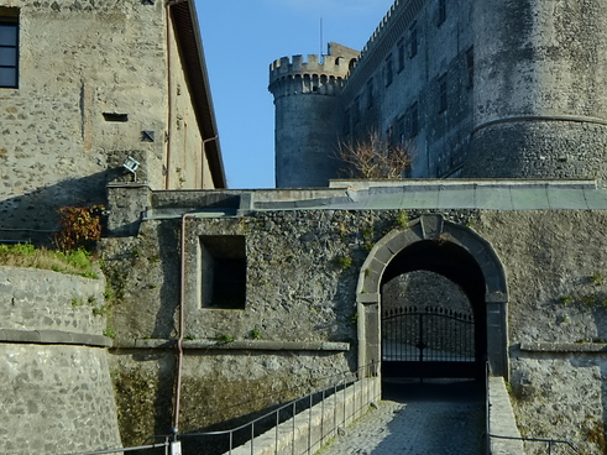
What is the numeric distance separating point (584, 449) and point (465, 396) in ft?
11.5

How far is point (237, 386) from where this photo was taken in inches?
893

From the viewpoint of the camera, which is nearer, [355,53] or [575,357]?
[575,357]

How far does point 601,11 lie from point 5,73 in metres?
21.0

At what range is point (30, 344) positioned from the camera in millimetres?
19589

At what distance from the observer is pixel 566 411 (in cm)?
2101

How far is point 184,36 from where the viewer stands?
27001 millimetres

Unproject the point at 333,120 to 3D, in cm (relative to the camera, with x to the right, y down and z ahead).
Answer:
(187, -671, 7096)

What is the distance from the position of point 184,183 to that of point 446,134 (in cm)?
1759

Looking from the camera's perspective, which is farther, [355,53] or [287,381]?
[355,53]

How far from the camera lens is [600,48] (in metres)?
37.1

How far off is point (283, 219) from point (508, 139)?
54.1ft

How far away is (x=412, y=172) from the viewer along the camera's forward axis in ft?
168

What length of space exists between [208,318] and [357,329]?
299 cm

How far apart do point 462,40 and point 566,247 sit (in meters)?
23.2

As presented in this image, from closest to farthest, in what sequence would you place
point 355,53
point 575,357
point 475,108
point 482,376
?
point 575,357 → point 482,376 → point 475,108 → point 355,53

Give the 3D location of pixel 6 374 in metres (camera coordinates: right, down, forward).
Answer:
(-4.62, 2.27, 18.69)

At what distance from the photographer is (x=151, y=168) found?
78.4ft

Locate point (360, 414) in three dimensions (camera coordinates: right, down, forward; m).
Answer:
(1.02, 3.28, 20.20)

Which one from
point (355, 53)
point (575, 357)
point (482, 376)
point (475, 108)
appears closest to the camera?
point (575, 357)

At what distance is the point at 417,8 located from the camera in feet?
170

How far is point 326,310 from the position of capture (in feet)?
74.0

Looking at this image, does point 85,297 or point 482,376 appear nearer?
point 85,297
